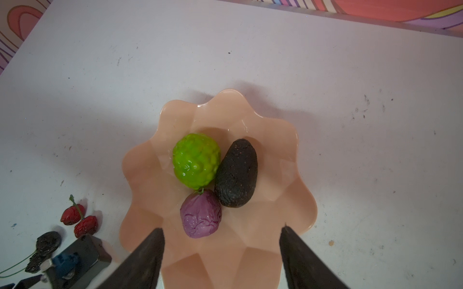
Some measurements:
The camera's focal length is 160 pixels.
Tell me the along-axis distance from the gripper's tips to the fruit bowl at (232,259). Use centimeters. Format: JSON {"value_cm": 6.3}
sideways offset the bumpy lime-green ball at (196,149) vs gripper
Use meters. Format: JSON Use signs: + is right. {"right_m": -0.031}
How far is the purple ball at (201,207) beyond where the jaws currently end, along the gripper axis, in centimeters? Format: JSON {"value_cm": 9.0}
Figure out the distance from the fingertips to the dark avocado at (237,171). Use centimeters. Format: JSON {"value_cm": 11.9}
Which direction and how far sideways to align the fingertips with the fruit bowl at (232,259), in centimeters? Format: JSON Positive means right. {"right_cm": 1.4}
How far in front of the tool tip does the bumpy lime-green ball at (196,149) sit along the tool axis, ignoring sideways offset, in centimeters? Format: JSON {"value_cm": 12.3}
